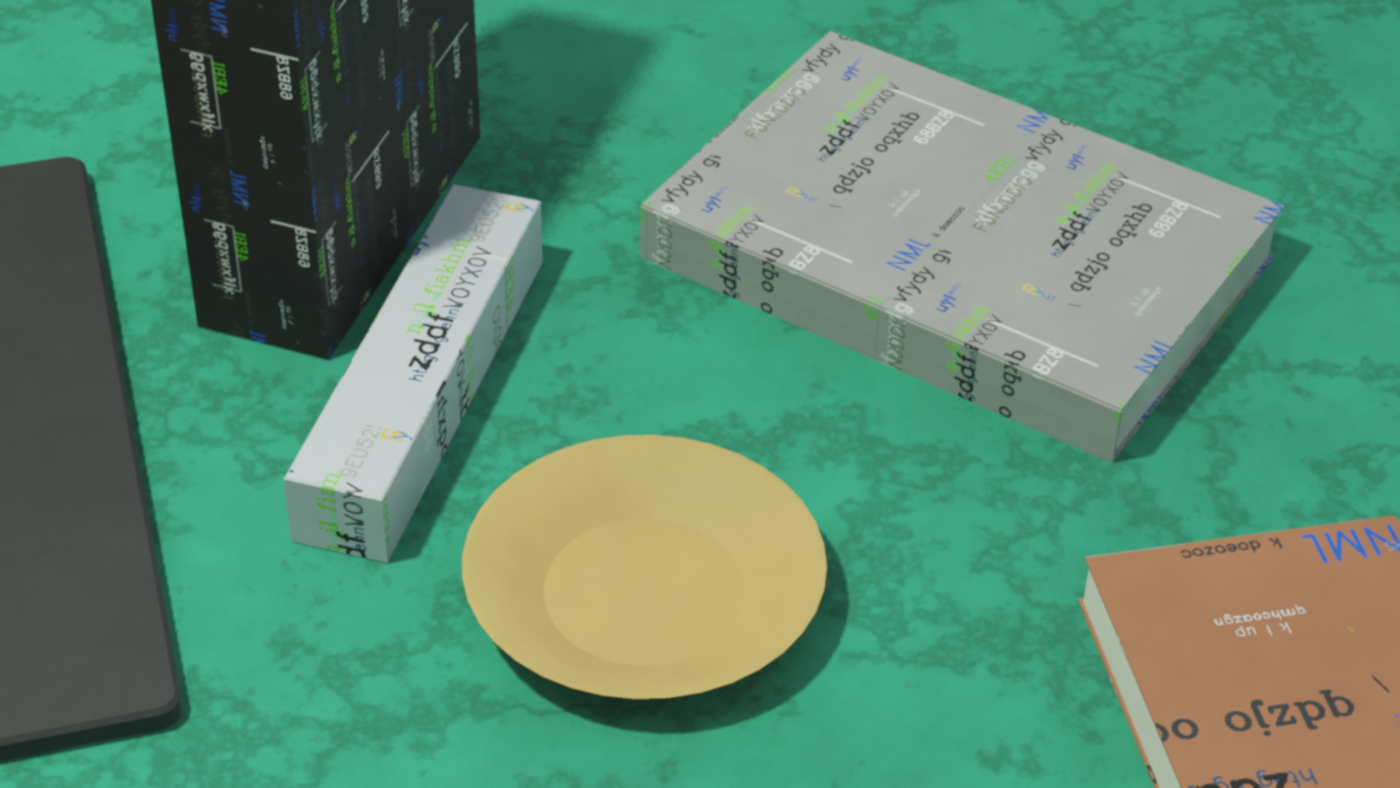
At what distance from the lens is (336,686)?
102.9cm

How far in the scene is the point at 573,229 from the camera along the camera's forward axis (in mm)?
1234

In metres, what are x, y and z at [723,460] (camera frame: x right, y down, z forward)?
(0.010, 0.027, 1.096)

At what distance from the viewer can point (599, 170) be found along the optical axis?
4.154ft

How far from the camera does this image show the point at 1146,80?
4.352 feet

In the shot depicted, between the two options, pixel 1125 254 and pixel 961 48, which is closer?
pixel 1125 254

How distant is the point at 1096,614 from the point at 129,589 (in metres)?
0.375

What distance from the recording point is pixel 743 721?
3.346 ft

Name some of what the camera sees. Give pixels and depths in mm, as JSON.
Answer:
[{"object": "book", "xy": [964, 240], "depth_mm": 1185}]

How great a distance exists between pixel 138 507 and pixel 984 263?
374 millimetres

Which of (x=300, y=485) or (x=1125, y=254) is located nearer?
(x=300, y=485)

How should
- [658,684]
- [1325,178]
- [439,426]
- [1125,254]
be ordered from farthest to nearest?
[1325,178] → [1125,254] → [439,426] → [658,684]

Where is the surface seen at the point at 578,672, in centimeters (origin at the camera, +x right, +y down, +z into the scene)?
(-4.6, 10.5, 101.6)

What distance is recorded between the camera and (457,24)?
1.216 metres

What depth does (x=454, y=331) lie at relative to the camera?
3.693ft

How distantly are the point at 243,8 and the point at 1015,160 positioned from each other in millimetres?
369

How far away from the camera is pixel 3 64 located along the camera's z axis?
51.95 inches

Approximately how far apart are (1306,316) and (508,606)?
15.48 inches
